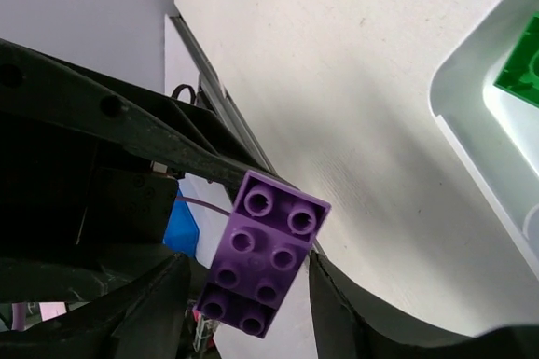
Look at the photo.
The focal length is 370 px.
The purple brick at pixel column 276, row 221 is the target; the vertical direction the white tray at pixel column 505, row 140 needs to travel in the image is down.
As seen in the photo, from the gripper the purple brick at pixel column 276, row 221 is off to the right.
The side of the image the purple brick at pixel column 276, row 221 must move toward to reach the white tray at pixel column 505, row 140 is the right.
